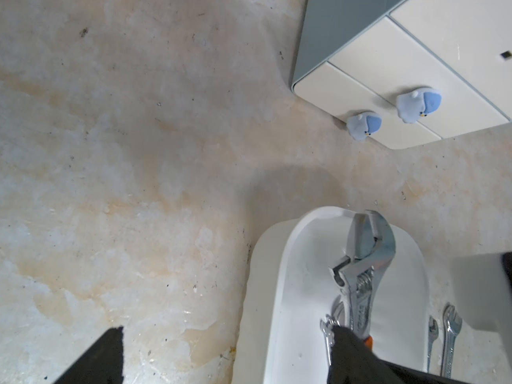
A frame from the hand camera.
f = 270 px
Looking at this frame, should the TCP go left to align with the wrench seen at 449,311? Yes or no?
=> no
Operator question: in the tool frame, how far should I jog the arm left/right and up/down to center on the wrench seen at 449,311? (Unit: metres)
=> The gripper should go 0.289 m to the right and 0.207 m down.
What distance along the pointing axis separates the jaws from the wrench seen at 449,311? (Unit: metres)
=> The wrench seen at 449,311 is 0.184 m ahead.
